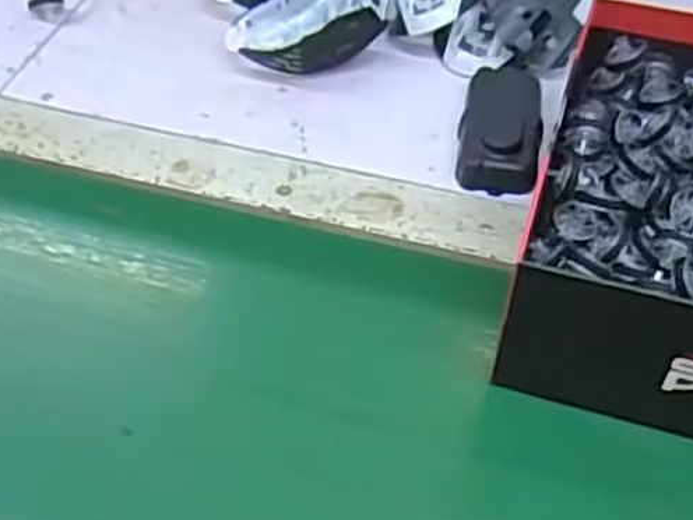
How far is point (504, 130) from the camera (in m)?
0.541
